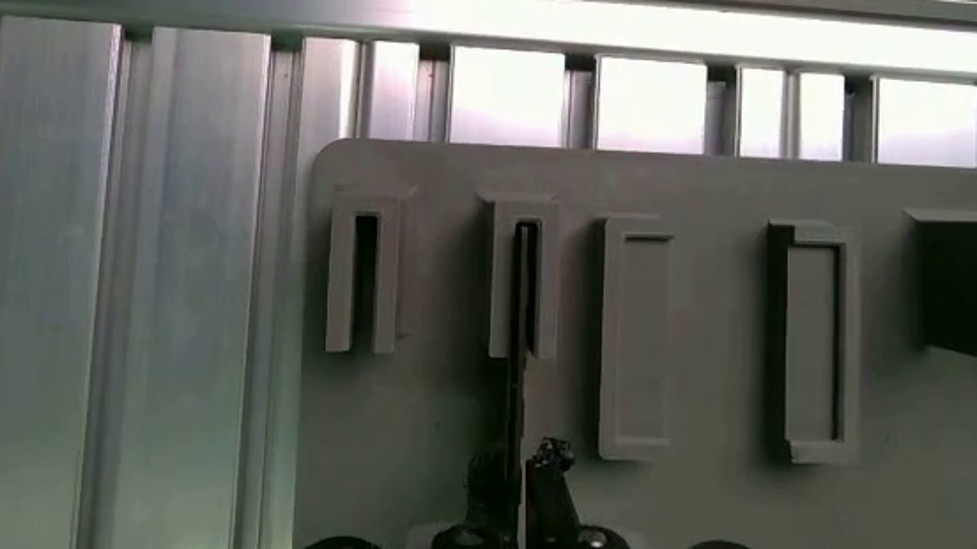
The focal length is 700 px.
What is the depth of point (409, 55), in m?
0.188
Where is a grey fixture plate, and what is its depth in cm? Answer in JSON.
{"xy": [912, 493], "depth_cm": 18.4}
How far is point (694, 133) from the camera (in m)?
0.191
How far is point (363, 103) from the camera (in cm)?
18.6
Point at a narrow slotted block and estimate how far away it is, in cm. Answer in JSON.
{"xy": [636, 241], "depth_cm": 17.4}
